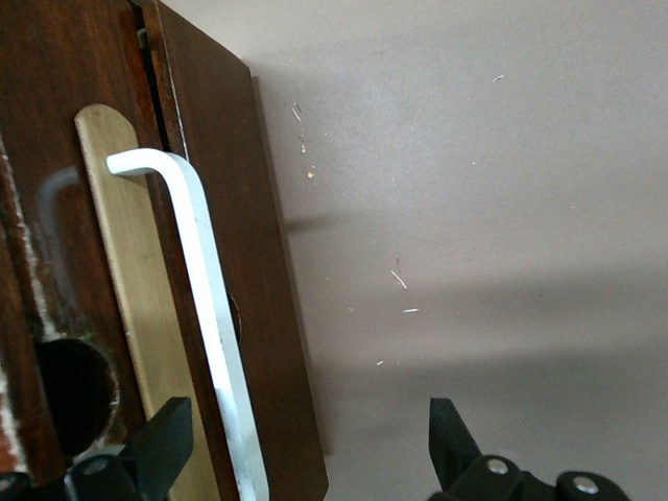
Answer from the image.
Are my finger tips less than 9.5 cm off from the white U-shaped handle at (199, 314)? Yes
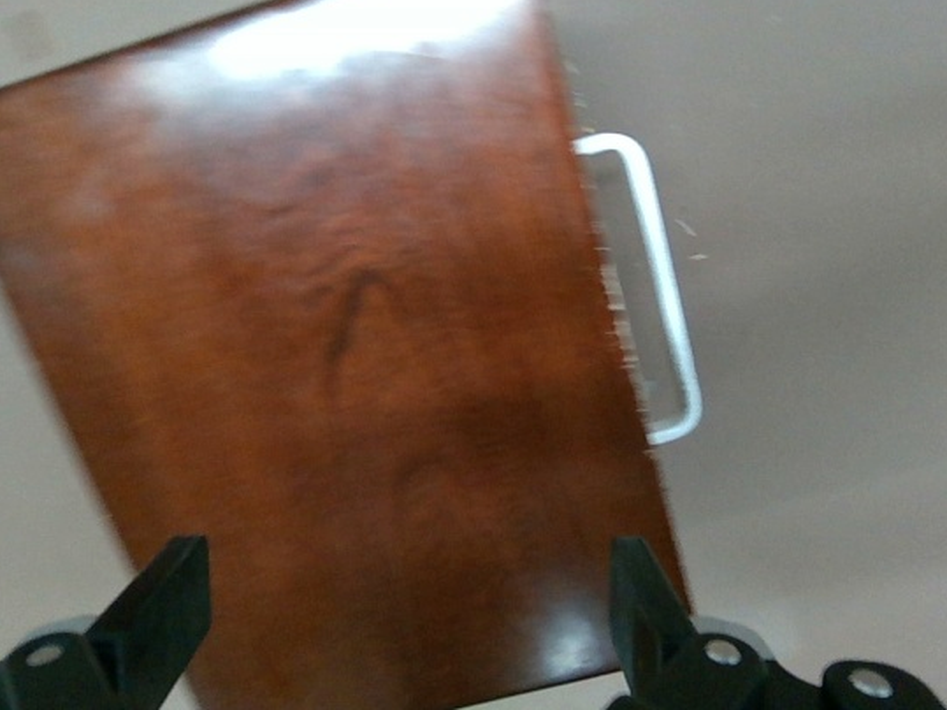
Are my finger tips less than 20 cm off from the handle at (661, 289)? No
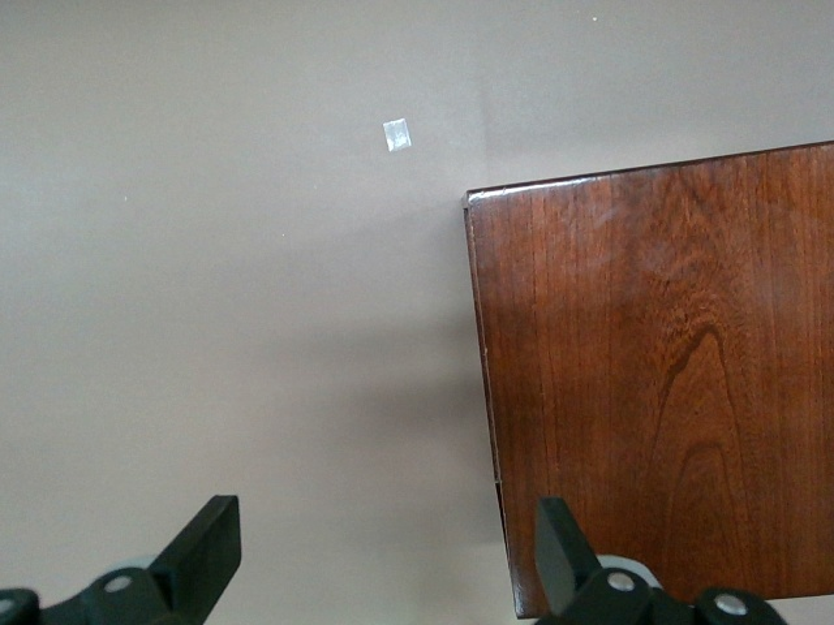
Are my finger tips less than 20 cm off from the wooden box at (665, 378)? No
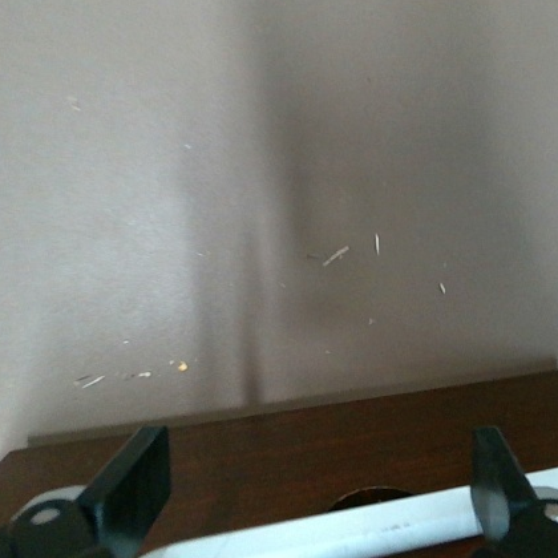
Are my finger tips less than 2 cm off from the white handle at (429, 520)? No
